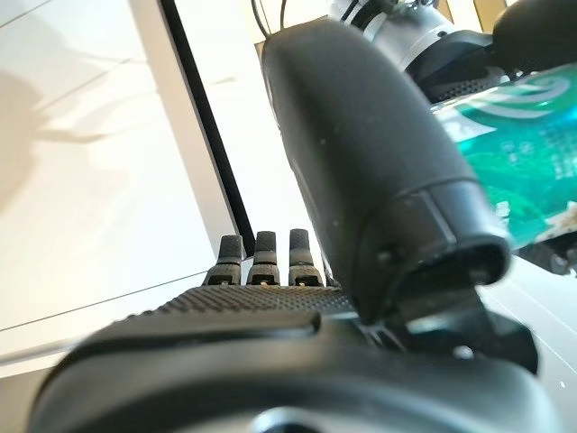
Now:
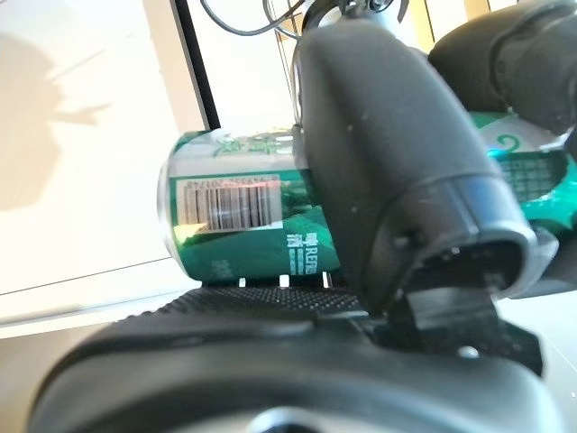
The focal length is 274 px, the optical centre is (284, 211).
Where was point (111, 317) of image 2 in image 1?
hidden
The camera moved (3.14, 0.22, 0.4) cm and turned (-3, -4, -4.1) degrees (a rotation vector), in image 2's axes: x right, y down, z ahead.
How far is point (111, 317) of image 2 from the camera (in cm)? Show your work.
Match in image 1: hidden, so can't triangulate
Depth ≈ 38.9 cm
